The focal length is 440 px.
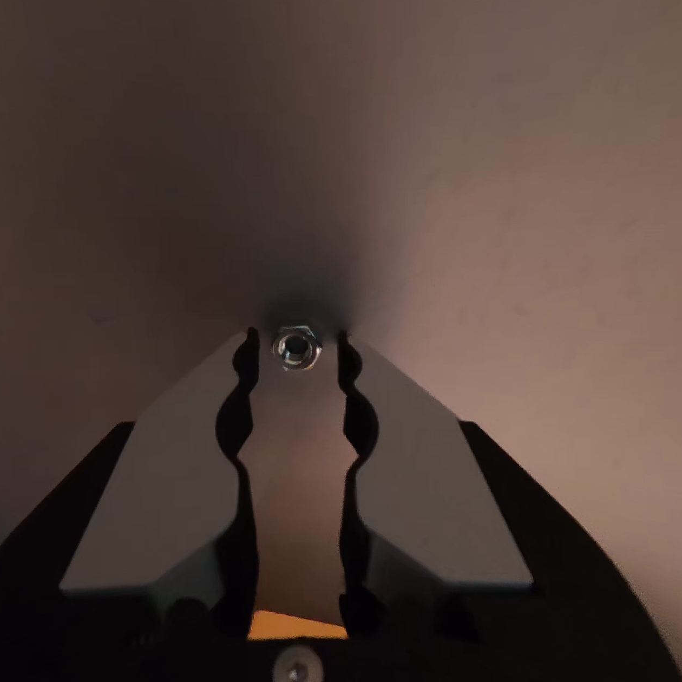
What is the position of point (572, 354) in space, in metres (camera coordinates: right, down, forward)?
(0.079, 0.006, 0.158)

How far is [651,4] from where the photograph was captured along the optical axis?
122 mm

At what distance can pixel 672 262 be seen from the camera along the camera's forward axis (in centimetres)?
14.6

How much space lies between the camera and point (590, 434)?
0.170 m

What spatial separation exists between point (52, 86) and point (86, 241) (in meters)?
0.045

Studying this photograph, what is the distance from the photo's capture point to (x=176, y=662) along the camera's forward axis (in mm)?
47

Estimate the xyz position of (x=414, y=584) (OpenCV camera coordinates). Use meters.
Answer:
(0.011, 0.037, 0.064)

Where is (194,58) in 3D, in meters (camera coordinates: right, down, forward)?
(-0.043, -0.079, 0.127)

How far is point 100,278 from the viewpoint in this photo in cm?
15.2

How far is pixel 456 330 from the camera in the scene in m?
0.156

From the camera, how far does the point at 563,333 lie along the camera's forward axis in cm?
15.6

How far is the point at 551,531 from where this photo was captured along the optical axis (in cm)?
7.2

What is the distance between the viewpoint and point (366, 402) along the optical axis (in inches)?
3.93

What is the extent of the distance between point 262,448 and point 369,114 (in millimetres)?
127
